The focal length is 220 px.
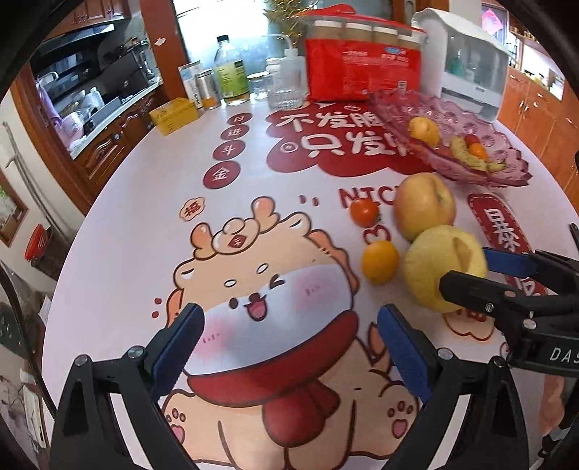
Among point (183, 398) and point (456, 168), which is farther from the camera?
point (456, 168)

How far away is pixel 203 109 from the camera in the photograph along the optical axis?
0.499 m

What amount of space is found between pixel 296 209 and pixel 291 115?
0.263 m

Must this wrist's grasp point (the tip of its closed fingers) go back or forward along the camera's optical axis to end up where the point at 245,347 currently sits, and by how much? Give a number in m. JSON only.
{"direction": "forward", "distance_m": 0.029}

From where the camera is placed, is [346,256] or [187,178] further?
[187,178]

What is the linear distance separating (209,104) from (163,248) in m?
0.450

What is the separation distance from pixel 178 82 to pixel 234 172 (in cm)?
48.0

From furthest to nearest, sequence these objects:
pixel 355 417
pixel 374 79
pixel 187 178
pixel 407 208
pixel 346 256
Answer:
pixel 374 79 > pixel 187 178 > pixel 346 256 > pixel 407 208 > pixel 355 417

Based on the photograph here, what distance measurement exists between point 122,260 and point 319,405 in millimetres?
268

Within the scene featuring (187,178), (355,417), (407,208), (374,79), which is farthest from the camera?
(374,79)

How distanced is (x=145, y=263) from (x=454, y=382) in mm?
278

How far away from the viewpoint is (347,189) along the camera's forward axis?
0.246 m

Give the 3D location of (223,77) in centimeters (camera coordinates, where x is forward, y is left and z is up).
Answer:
(40.5, 15.6, 40.2)

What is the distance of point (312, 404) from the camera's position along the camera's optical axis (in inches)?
5.10

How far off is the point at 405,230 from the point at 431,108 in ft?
1.036

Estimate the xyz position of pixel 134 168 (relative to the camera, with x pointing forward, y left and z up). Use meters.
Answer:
(0.362, 0.319, 0.160)

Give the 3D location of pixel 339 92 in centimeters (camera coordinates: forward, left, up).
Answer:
(38.6, -10.9, 32.8)

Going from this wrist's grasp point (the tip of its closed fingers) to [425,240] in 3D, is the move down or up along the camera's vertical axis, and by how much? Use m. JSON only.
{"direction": "up", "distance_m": 0.038}

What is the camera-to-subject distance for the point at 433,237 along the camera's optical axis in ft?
0.434

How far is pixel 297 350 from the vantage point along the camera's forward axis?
155mm

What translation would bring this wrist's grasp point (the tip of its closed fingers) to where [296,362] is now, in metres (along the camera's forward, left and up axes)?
(0.019, -0.006, -0.053)

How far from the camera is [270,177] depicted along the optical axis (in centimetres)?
27.2

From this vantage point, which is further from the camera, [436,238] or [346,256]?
[346,256]

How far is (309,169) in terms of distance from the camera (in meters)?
0.274

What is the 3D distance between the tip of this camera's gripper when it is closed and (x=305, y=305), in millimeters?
49

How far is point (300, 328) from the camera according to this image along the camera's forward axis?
0.539 feet

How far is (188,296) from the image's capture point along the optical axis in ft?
0.622
